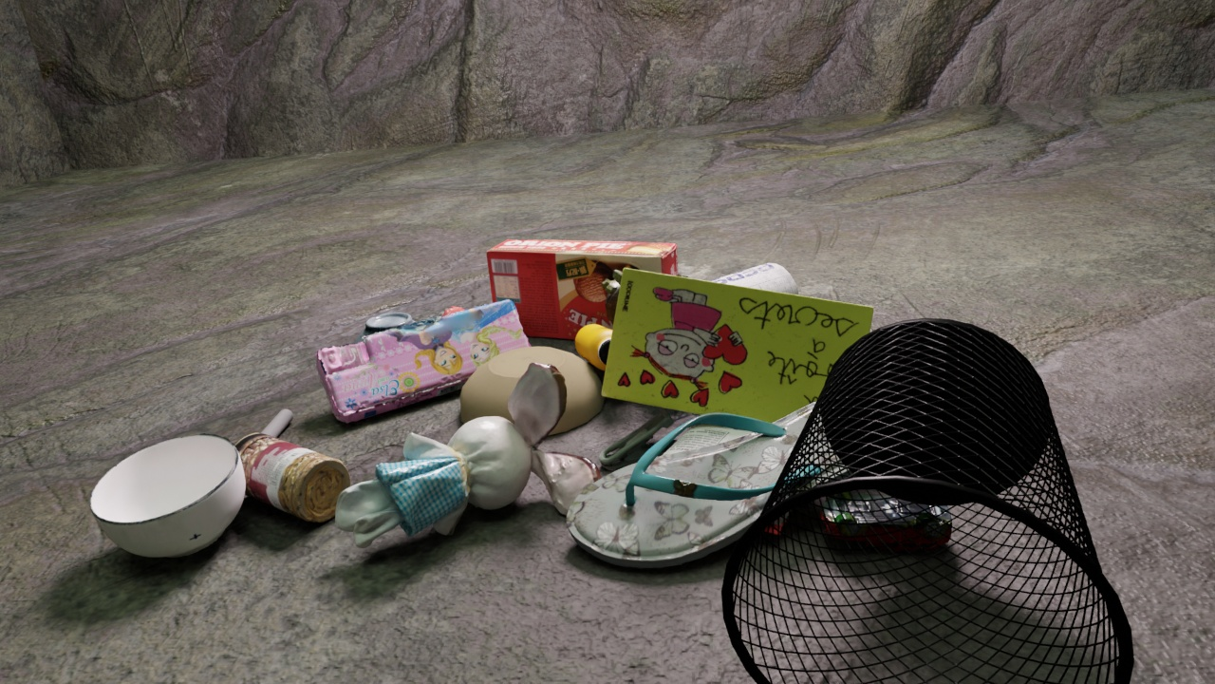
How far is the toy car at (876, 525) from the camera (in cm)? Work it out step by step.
Edge pixels: (819, 514), (951, 528)
Physical span: about 9.7 cm
Span in pixels = sqrt((951 - 819)^2 + (528 - 514)^2) = 133 px
Focal length: about 870 px
Distance from the camera = focal length * physical span / span in pixels = 870 * 9.7 / 133 = 63.5 cm
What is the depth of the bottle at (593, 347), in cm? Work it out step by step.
Edge pixels: (600, 324), (600, 371)
Physical span: about 5.0 cm
Span in pixels = 371 - 324 = 47 px
Distance from the camera = focal length * physical span / span in pixels = 870 * 5.0 / 47 = 92.6 cm
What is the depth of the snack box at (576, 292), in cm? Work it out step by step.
Edge pixels: (488, 269), (677, 274)
Physical span: about 23.4 cm
Span in pixels = sqrt((677 - 488)^2 + (274 - 269)^2) = 189 px
Distance from the camera = focal length * physical span / span in pixels = 870 * 23.4 / 189 = 107.7 cm
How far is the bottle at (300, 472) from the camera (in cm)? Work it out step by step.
Edge pixels: (236, 444), (350, 485)
Physical span: about 10.5 cm
Span in pixels = sqrt((350 - 236)^2 + (485 - 444)^2) = 121 px
Distance from the camera = focal length * physical span / span in pixels = 870 * 10.5 / 121 = 75.5 cm
